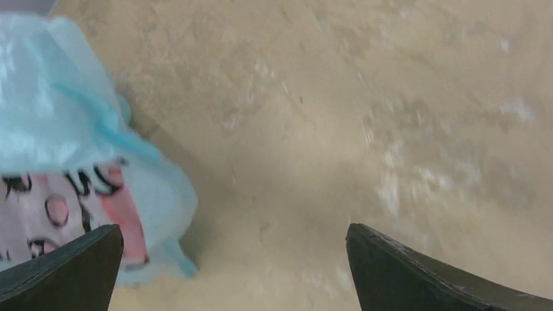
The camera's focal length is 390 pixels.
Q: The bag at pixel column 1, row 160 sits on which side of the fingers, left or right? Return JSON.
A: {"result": "left"}
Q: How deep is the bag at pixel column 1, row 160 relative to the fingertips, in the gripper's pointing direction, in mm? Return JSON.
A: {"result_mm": 47}
